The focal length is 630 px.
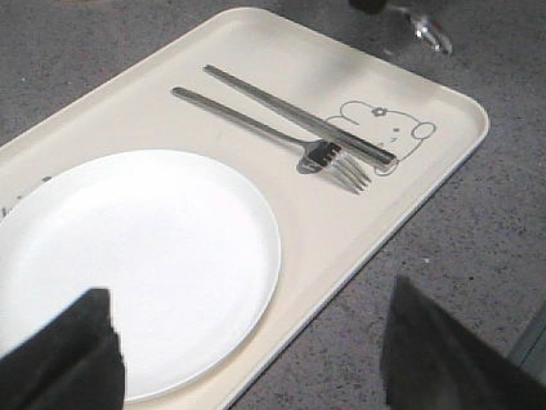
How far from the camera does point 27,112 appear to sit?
1.708 feet

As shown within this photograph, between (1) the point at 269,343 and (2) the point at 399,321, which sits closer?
(2) the point at 399,321

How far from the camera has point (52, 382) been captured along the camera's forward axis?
0.278ft

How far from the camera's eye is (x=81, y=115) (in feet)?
1.664

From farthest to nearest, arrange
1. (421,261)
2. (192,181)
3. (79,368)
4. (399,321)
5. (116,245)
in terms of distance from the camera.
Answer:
(192,181) → (116,245) → (421,261) → (399,321) → (79,368)

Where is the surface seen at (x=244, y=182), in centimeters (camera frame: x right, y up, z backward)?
(-2.0, 1.5, -42.4)

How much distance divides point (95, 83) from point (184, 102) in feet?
0.294

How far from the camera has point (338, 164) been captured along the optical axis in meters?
0.440

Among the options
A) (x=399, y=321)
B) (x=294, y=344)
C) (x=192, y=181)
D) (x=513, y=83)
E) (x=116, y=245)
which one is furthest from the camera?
(x=513, y=83)

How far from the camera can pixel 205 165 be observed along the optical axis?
441 millimetres

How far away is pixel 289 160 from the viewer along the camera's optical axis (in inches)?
17.82

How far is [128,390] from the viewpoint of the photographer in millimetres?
338

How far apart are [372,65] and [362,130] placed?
3.16 inches

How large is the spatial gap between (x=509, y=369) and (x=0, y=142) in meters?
0.483

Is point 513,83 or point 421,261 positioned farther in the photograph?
point 513,83

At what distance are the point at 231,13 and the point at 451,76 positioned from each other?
21.2 cm

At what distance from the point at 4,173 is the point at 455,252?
323 millimetres

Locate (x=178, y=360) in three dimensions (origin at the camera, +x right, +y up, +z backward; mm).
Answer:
(-52, -86, -351)

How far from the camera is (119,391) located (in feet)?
0.356

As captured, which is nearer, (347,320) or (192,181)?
(347,320)

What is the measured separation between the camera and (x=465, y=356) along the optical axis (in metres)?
0.089

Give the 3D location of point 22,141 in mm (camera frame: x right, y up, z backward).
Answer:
(-192, 49, -480)

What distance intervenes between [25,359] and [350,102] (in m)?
0.428
